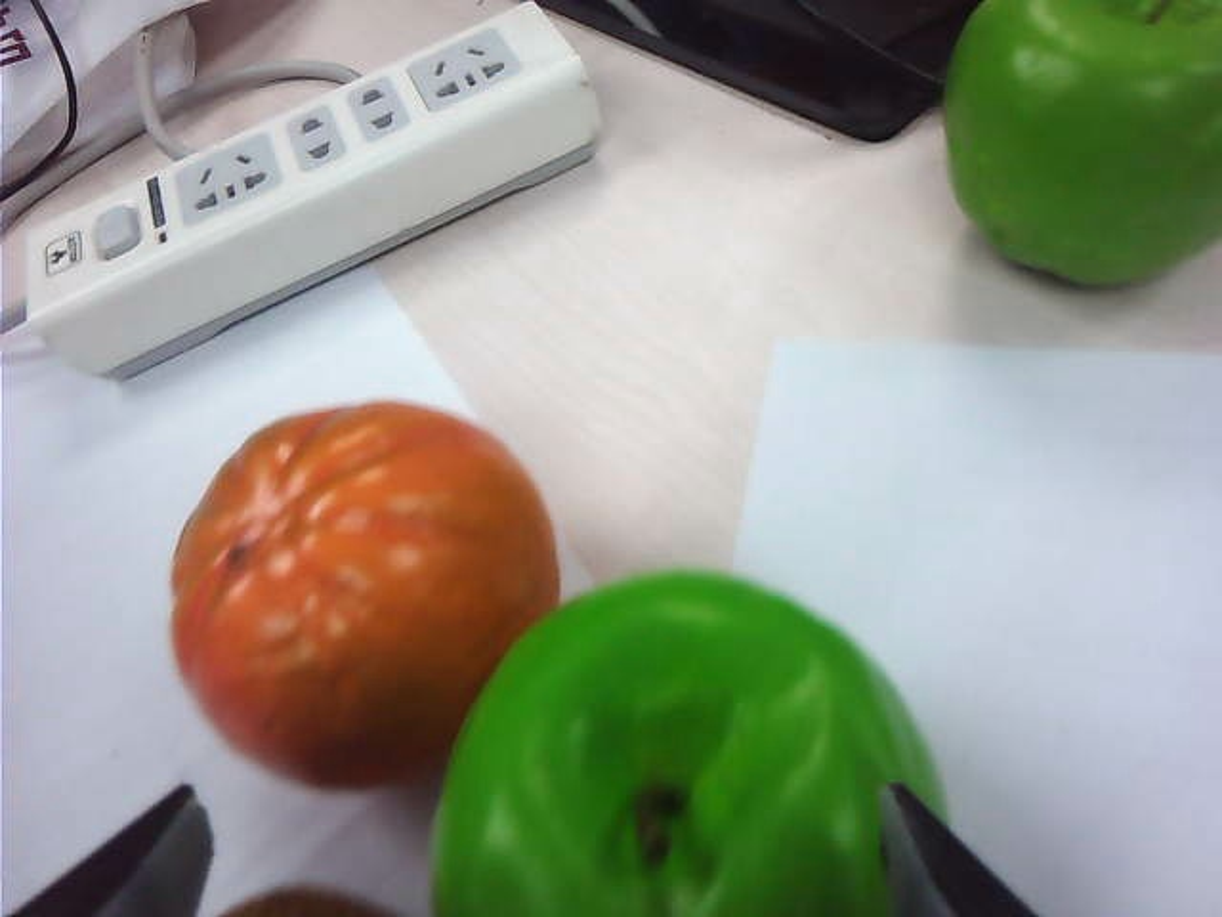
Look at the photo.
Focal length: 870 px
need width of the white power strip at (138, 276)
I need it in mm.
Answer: Approximately 59 mm.
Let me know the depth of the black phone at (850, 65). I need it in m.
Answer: It's about 0.297 m away.
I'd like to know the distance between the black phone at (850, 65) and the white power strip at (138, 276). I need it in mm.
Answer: About 244 mm.
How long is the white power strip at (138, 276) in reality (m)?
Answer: About 0.195 m, I think.
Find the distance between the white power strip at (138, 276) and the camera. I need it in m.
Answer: 0.277 m or so.
